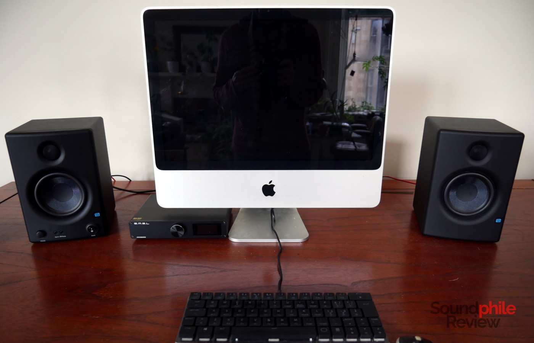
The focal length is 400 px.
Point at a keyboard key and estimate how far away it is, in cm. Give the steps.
Position in the image: (274, 333)
Endpoints: (232, 333), (316, 333)
Apparent size = 316 − 232 = 84 px
Actual size ≈ 12.1 cm
Distance from the camera = focal length × actual size ÷ apparent size = 400 × 12.1 ÷ 84 = 57.6 cm
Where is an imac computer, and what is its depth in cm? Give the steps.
Position in the image: (267, 109)
Endpoints: (150, 111), (387, 107)
Apparent size = √((387 − 150)² + (111 − 107)²) = 237 px
Actual size ≈ 46.4 cm
Distance from the camera = focal length × actual size ÷ apparent size = 400 × 46.4 ÷ 237 = 78.3 cm
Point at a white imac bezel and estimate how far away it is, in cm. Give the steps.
Position in the image: (254, 181)
Endpoints: (153, 168), (380, 174)
Apparent size = √((380 − 153)² + (174 − 168)²) = 227 px
Actual size ≈ 46.3 cm
Distance from the camera = focal length × actual size ÷ apparent size = 400 × 46.3 ÷ 227 = 81.6 cm
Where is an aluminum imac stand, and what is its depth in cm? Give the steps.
Position in the image: (262, 226)
Endpoints: (232, 226), (305, 226)
Apparent size = 305 − 232 = 73 px
Actual size ≈ 15.7 cm
Distance from the camera = focal length × actual size ÷ apparent size = 400 × 15.7 ÷ 73 = 86.0 cm
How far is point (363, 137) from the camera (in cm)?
79.9
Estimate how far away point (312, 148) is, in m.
0.798
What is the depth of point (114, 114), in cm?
111.6
